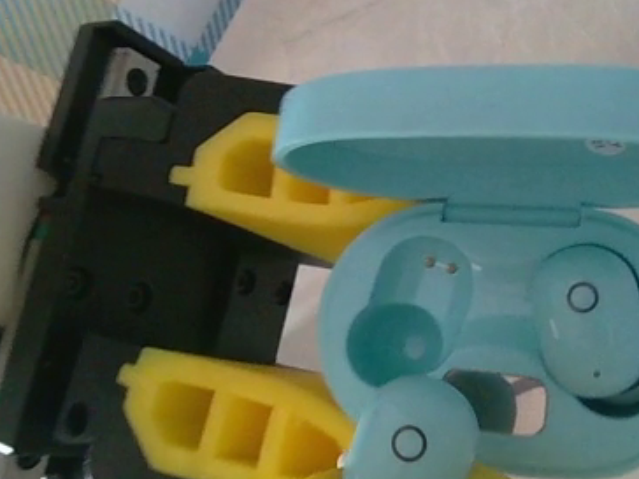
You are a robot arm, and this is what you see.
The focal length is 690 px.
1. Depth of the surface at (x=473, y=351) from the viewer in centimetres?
about 9.9 cm
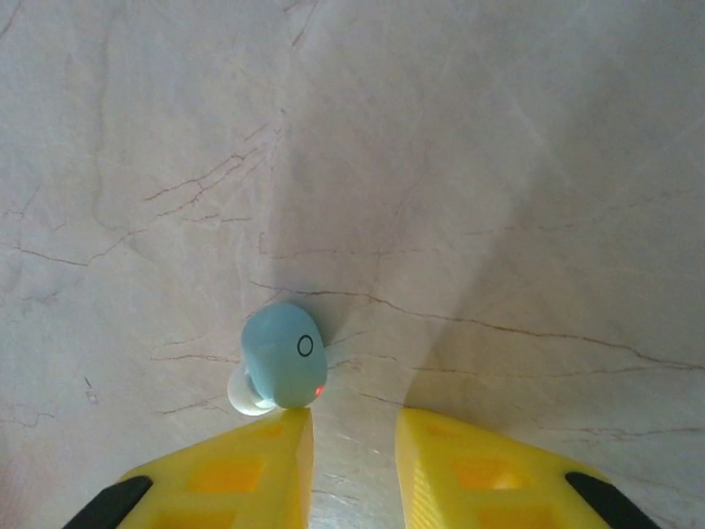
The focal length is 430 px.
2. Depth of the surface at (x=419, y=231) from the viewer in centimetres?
about 7.3 cm
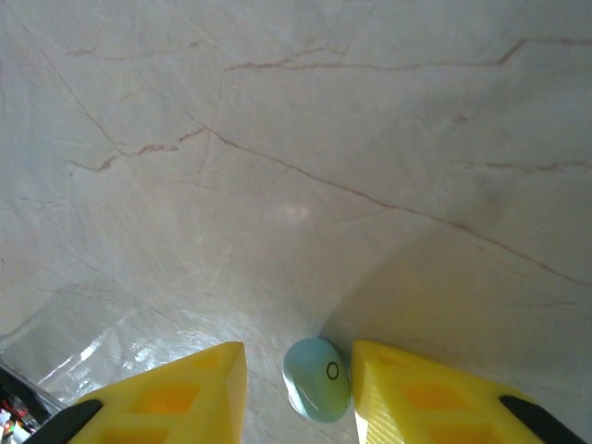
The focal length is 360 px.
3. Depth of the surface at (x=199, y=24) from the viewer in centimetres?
about 7.1 cm
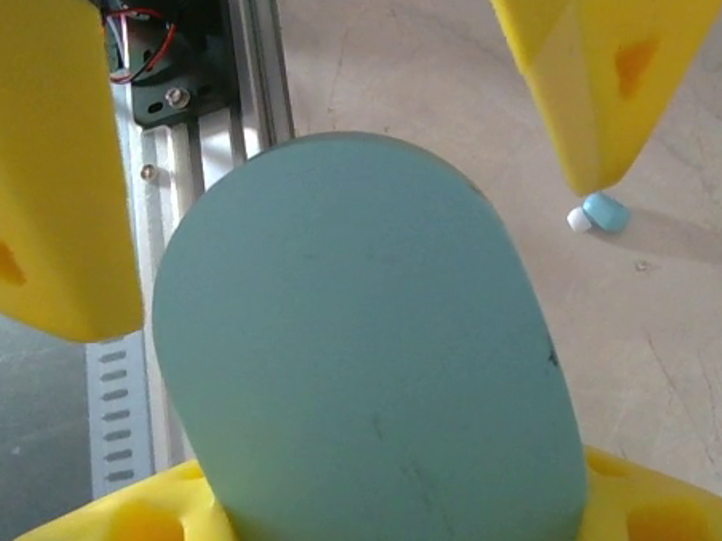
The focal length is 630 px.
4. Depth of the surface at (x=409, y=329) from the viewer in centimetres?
about 6.2 cm
